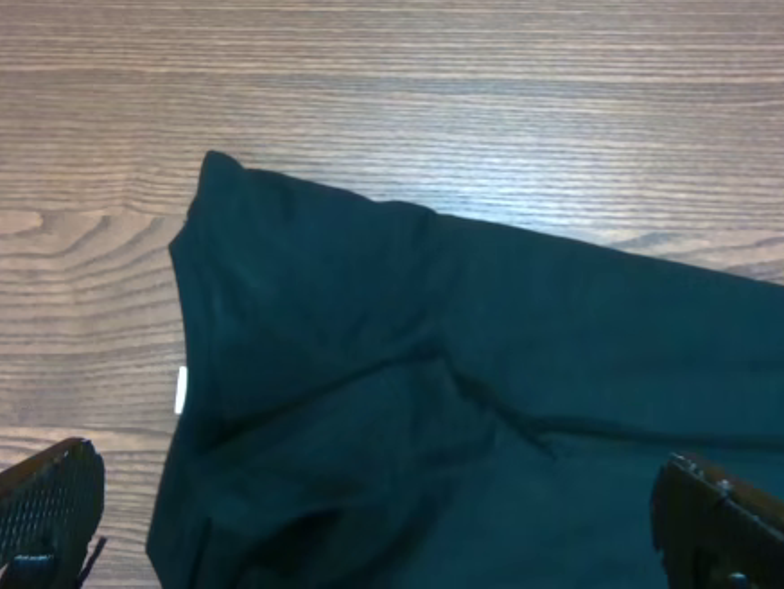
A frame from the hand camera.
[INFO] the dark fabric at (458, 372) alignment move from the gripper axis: 42 mm to the right / 120 mm down
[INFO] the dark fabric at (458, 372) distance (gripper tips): 229 mm
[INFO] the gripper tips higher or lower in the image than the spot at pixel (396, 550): higher
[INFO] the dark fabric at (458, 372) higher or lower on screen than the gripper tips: higher
